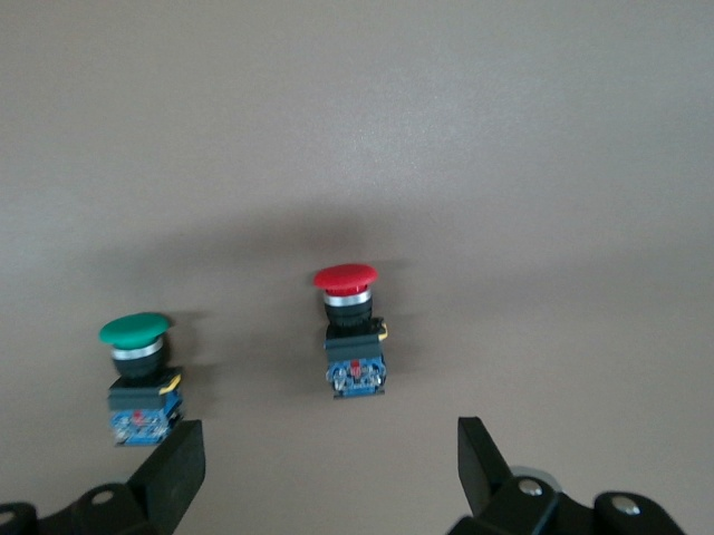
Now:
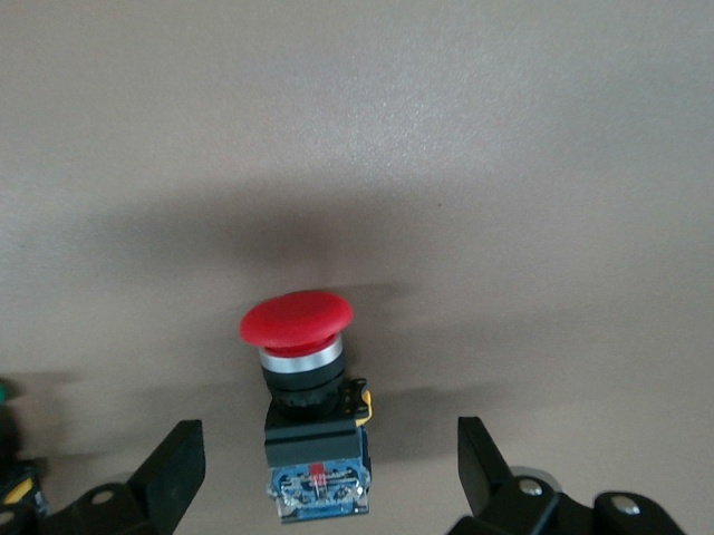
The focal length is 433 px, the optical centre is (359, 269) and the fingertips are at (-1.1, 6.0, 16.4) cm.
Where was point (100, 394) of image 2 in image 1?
[221, 325]
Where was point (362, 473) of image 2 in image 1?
[381, 367]
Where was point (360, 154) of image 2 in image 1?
[383, 183]
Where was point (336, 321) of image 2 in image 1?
[368, 277]
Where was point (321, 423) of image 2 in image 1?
[358, 336]
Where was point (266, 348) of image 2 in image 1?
[326, 290]
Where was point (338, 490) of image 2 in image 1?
[367, 378]
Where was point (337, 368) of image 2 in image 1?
[368, 305]
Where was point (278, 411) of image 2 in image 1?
[332, 329]
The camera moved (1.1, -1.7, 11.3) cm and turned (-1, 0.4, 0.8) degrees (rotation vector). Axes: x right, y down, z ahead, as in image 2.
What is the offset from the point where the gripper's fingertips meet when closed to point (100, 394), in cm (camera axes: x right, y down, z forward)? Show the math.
Same point in image 1: (221, 325)
Lens distortion: small
Without the rotation = (221, 325) rotated by (1, -0.4, -0.8) degrees = (219, 319)
Shift in x = 219 − 100 = 119 px
Pixels from centre = 219 − 359 = -140 px
Depth = (focal length × move right − pixels from centre × move ahead) ÷ shift = (433 × 1.1 − (-140) × 11.3) ÷ 119 = (476.3 − (-1582)) ÷ 119 = 2058.3 ÷ 119 = 17.3 cm
Right of the camera ≈ -10.5 cm
Down from the camera ≈ 5.1 cm
From the fingertips = (right, down, depth) − fingertips = (-10.5, 5.1, 17.3) − (-1.1, 6.0, 16.4) = (-9.4, -0.9, 0.9) cm
Would the fingertips close on that exact spot? no
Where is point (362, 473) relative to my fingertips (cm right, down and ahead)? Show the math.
Same point in image 1: (381, 367)
Lens distortion: small
Without the rotation = (381, 367) rotated by (1, -0.4, -0.8) degrees = (379, 359)
Shift in y = 359 − 473 = -114 px
Pixels from centre = 359 − 269 = 90 px
Depth = (focal length × move down − pixels from centre × move ahead) ÷ shift = (433 × (-1.7) − 90 × 11.3) ÷ (-114) = (-736.1 − 1017) ÷ (-114) = -1753.1 ÷ (-114) = 15.4 cm
Right of the camera = (x − centre x) × depth ÷ focal length = (362 − 359) × 15.4 ÷ 433 = 0.1 cm
Down from the camera = (y − centre y) × depth ÷ focal length = (473 − 269) × 15.4 ÷ 433 = 7.3 cm
From the fingertips = (right, down, depth) − fingertips = (0.1, 7.3, 15.4) − (-1.1, 6.0, 16.4) = (1.2, 1.3, -1.0) cm
Would the fingertips close on that exact spot? maybe
